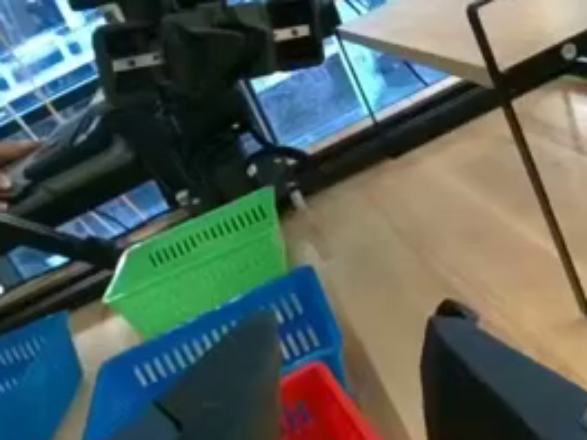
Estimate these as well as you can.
Q: is point (307, 327) closer than 300 mm to the camera
Return a boolean.
A: false
Q: What's the distance to point (216, 218) from the camera position (millimeters)? Leave out the unit.
A: 630
Q: Is it the case that point (45, 210) is closer to the camera than point (212, 227)? Return a boolean.
A: false
